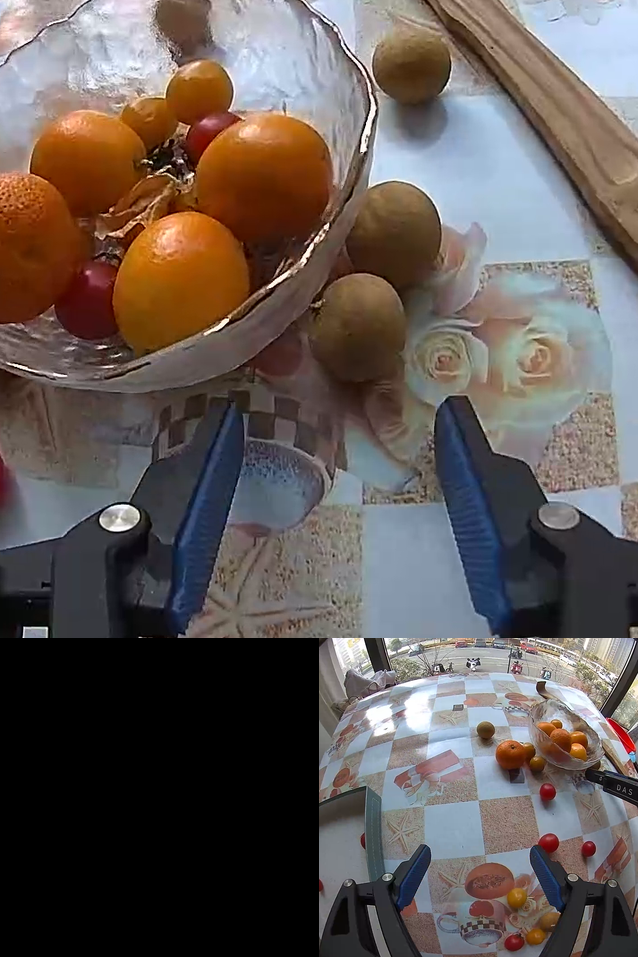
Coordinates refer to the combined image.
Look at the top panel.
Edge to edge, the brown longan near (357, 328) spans 0.9 inches.
